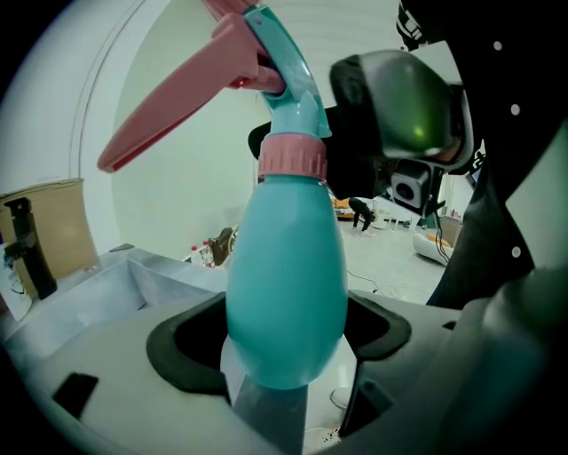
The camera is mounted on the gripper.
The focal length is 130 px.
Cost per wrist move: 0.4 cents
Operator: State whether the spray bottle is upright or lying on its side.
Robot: Upright, held in the gripper
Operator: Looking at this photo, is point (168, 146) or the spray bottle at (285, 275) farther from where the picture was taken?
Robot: Point (168, 146)
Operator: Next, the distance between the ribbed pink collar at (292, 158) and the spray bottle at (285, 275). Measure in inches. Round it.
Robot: Around 2 inches
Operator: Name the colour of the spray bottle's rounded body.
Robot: The body of the spray bottle is teal.
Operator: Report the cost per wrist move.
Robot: 0.4 cents
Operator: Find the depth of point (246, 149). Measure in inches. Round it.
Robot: Around 61 inches
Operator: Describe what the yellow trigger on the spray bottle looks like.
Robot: The trigger is pink, not yellow.
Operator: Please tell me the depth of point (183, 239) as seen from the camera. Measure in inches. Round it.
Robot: Around 29 inches
